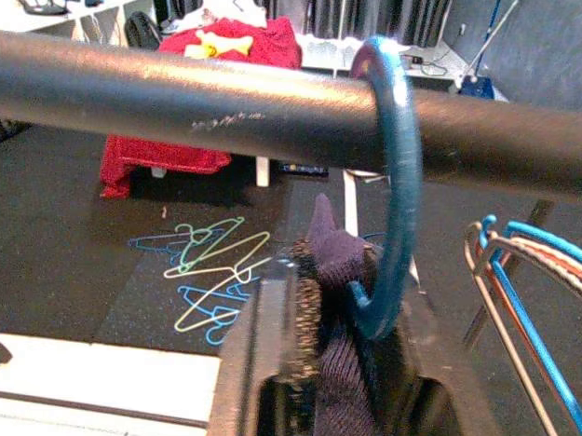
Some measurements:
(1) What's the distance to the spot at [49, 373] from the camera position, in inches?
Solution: about 35.2 inches
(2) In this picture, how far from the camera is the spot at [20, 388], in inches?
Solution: about 34.1 inches
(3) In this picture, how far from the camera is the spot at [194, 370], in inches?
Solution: about 35.9 inches
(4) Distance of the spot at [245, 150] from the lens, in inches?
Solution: about 4.1 inches
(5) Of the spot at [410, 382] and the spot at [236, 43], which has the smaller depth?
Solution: the spot at [410, 382]
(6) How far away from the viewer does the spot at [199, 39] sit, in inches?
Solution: about 53.5 inches
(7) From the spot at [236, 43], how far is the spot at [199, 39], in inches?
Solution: about 6.5 inches
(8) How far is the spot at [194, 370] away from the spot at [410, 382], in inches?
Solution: about 37.1 inches
